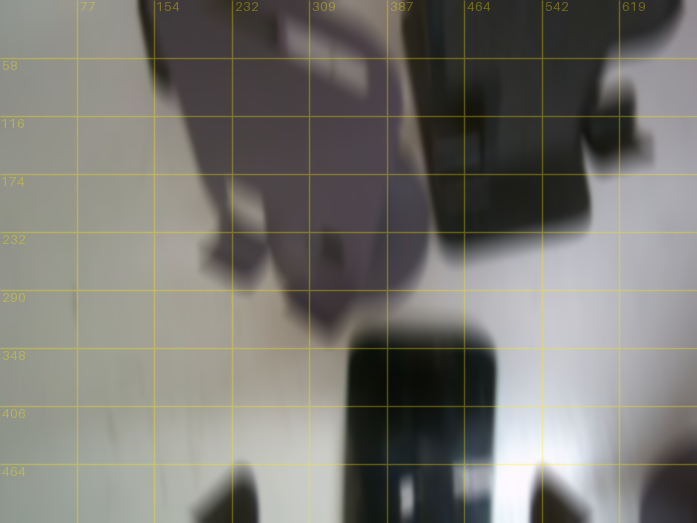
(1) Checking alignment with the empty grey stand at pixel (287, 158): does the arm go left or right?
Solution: left
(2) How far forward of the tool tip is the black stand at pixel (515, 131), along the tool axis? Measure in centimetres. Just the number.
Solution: 6.1
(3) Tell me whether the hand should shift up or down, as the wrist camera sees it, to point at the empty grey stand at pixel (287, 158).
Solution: up
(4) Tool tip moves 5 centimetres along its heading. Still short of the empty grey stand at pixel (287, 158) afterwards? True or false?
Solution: False
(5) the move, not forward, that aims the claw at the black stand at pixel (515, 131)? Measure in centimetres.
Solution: right 4.0, up 8.4
